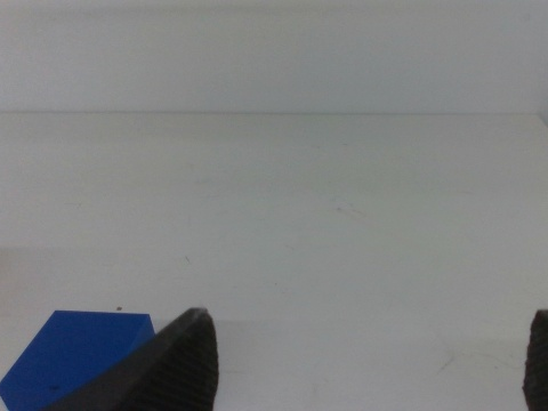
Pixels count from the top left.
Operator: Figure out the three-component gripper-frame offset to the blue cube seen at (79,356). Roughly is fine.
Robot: Left by 130 mm; down by 76 mm; forward by 99 mm
